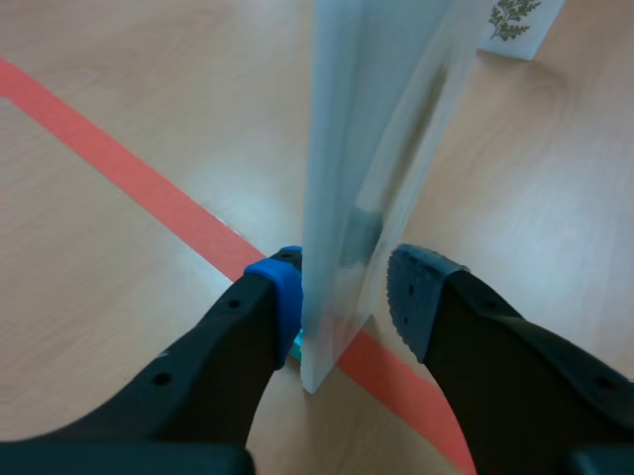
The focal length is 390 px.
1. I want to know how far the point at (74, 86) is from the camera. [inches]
9.3 in.
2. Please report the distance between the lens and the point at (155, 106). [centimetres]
23.2 cm.
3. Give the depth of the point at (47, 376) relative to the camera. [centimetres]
14.7 cm.
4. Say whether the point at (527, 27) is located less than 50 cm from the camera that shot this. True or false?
True.
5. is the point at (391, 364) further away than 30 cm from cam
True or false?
False.
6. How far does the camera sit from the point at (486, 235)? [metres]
0.199 m.
